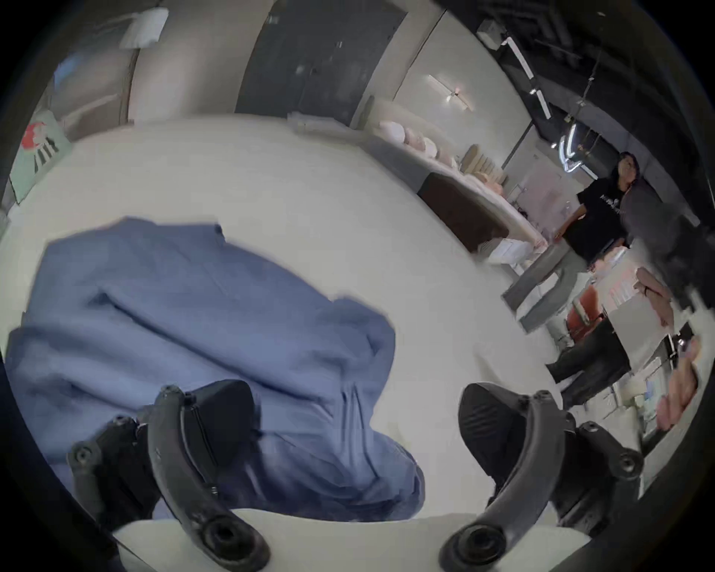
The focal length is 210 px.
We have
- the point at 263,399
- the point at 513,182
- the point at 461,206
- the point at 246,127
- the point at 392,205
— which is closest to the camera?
the point at 263,399

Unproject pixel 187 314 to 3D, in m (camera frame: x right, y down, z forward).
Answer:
(-0.149, 0.025, 0.144)

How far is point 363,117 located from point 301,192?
2642 mm

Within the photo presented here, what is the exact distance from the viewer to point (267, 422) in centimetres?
11.1

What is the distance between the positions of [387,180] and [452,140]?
3367 mm

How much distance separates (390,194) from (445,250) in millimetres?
218

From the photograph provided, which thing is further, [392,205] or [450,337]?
[392,205]

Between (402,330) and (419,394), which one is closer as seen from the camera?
(419,394)

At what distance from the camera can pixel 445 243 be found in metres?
0.481

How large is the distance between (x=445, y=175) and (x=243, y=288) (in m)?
1.775

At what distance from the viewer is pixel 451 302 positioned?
32.9cm

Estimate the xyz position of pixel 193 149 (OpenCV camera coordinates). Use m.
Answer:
(-0.402, -0.331, 0.339)

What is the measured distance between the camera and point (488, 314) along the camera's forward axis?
0.362 m

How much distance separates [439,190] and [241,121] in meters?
1.409

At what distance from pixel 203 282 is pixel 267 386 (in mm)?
121

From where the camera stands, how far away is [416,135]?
2197 millimetres

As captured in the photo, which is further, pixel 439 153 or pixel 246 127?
pixel 439 153

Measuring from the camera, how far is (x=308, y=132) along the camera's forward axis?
0.662m

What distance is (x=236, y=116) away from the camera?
0.676 meters

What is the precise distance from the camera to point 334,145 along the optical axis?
0.715 metres

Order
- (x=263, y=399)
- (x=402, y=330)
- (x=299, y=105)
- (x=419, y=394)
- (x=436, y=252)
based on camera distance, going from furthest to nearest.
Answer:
(x=299, y=105)
(x=436, y=252)
(x=402, y=330)
(x=419, y=394)
(x=263, y=399)

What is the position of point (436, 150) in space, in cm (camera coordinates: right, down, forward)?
(108.6, -187.8, 241.7)

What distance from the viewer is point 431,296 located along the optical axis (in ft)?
1.040
